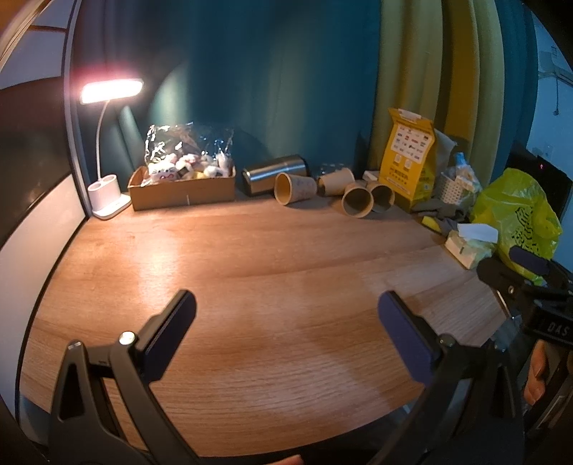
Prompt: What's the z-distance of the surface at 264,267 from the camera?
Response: I'd say 345 mm.

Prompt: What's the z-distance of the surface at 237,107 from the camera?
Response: I'd say 487 mm.

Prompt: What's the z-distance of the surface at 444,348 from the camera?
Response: I'd say 59 mm.

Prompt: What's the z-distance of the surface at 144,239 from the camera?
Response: I'd say 361 mm.

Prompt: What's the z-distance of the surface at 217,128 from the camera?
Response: I'd say 496 mm.

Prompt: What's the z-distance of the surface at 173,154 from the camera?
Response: I'd say 434 mm.

